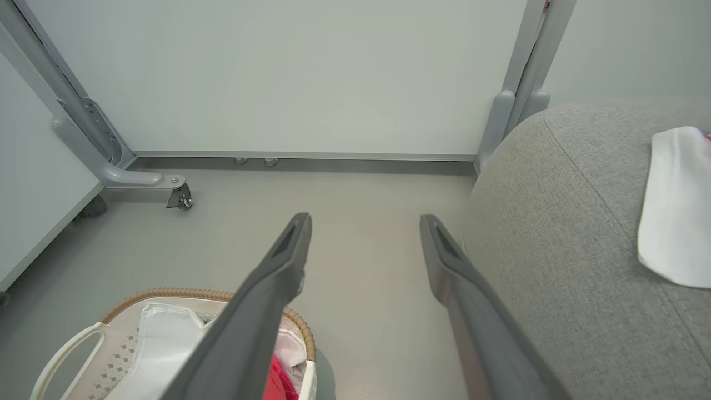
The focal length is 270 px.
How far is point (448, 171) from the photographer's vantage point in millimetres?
722

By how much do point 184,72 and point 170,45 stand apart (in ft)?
0.18

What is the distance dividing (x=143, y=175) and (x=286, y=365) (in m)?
0.58

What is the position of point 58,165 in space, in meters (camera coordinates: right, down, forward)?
(-0.627, -0.073, 0.549)

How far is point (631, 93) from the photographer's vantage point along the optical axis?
0.51 m

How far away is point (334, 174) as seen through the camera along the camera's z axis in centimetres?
74.4

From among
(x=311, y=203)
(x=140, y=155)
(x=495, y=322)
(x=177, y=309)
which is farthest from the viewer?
(x=140, y=155)

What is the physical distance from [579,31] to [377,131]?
40.3 centimetres

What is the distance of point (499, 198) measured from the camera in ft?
1.02

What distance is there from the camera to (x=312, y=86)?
1.861 feet

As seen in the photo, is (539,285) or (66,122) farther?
(66,122)

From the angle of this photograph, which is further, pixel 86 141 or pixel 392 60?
pixel 86 141

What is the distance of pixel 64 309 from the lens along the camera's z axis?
510mm

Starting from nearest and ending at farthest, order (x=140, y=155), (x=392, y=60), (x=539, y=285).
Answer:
(x=539, y=285), (x=392, y=60), (x=140, y=155)

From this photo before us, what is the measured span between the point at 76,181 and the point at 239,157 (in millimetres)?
352

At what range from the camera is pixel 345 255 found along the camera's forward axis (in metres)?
0.56

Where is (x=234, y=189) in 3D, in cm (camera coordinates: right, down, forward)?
(-32.0, -2.7, 72.5)

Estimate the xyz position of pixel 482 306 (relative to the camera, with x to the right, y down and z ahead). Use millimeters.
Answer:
(32, 27, 68)

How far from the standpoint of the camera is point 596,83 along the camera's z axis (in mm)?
510

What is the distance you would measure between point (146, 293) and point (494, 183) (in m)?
0.48

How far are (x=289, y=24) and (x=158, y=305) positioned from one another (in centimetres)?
50.1

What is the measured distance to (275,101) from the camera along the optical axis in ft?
1.97

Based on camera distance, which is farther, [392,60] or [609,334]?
[392,60]
